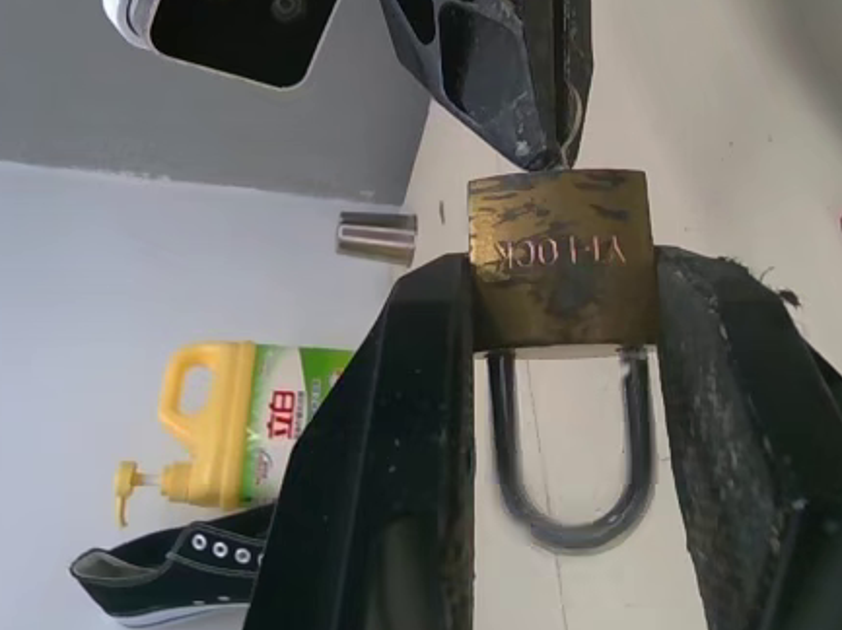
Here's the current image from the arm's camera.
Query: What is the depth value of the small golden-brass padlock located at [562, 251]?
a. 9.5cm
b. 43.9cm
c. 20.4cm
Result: a. 9.5cm
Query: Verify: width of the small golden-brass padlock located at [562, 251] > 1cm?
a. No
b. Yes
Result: b. Yes
